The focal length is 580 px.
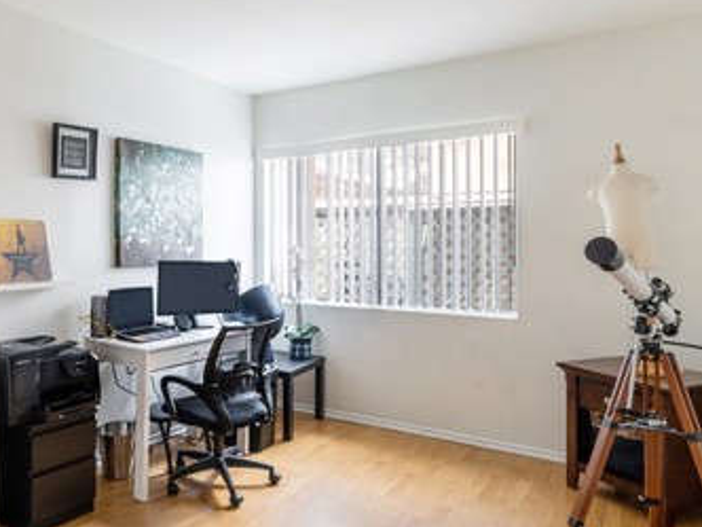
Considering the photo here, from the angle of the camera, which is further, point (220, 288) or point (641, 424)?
point (220, 288)

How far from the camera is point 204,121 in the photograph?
420 cm

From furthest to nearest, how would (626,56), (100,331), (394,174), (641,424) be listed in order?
(394,174), (626,56), (100,331), (641,424)

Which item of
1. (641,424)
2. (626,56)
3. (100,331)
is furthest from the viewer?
(626,56)

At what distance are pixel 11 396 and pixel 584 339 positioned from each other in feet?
10.6

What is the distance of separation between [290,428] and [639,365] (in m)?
2.18

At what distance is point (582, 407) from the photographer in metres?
3.46

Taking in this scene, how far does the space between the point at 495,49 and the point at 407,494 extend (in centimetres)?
274

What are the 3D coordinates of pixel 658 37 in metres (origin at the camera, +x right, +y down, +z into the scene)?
(1.63, -1.26, 3.64)

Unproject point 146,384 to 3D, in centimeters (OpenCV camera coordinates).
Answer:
(-109, 64, 295)

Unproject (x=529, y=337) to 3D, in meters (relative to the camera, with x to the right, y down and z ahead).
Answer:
(1.06, 0.46, 3.99)

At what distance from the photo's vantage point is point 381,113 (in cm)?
436

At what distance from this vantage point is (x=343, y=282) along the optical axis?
4.58 m

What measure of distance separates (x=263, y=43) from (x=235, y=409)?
2.20 metres

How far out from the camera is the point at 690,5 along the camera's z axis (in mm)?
3437

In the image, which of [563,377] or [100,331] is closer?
[100,331]

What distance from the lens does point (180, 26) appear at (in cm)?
318

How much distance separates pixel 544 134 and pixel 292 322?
7.28 feet

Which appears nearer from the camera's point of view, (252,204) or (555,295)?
(555,295)

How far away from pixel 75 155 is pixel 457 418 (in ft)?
9.86

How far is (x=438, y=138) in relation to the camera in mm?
4171

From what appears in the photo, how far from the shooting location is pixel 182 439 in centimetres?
389

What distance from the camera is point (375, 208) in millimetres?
4453
